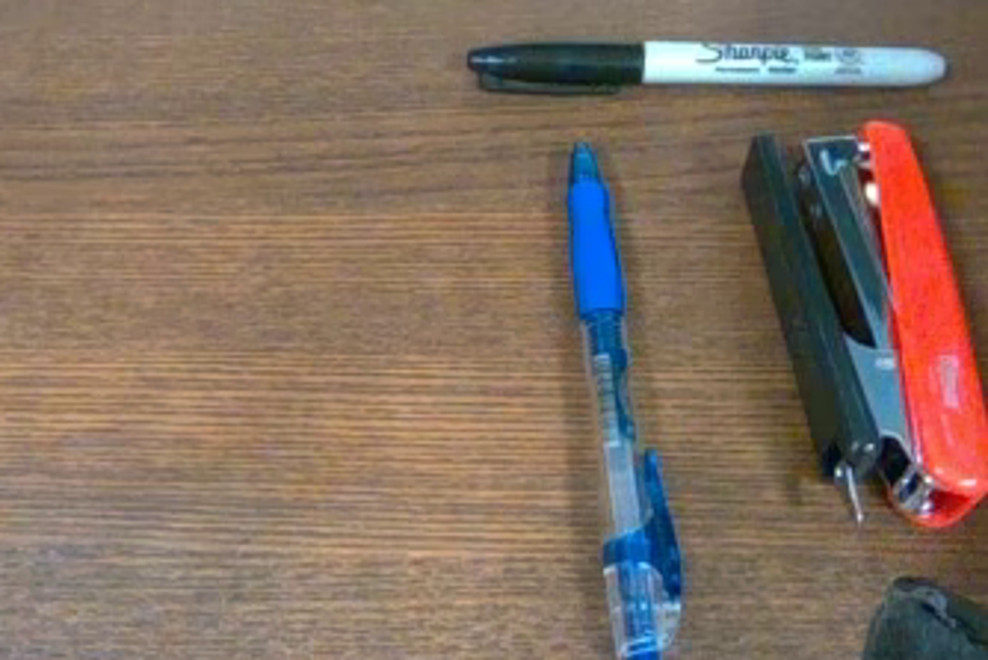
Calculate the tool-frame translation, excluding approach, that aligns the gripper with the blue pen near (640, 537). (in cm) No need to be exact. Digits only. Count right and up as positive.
[+5, -6]
